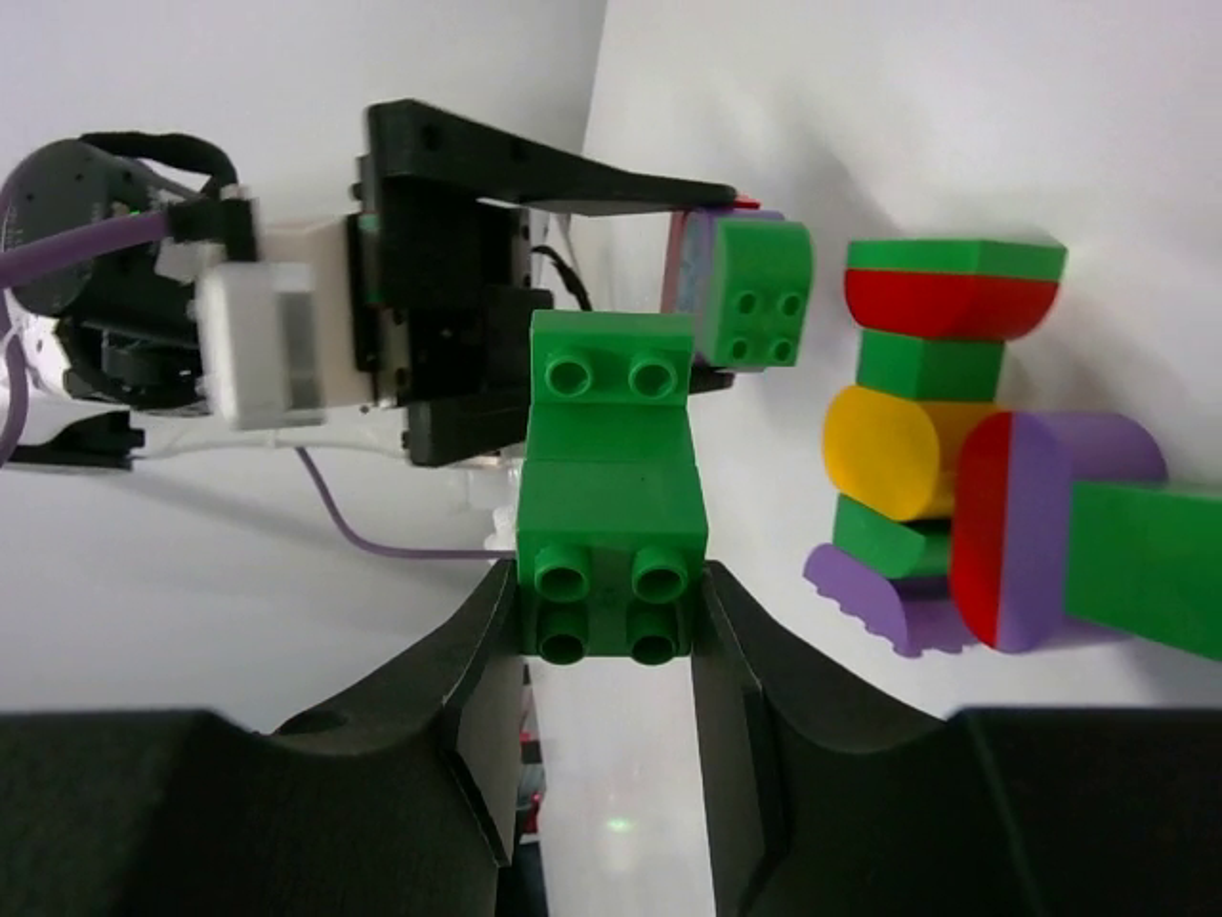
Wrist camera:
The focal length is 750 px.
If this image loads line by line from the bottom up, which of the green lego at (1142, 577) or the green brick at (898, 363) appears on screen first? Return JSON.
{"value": "the green lego"}

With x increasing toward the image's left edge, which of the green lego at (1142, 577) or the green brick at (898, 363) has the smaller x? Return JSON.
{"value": "the green lego"}

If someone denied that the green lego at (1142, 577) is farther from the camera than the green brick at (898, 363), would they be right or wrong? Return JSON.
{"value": "right"}

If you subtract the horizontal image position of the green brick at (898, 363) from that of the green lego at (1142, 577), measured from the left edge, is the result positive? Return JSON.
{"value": "yes"}

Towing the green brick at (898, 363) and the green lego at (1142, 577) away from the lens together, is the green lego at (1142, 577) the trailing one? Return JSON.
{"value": "yes"}

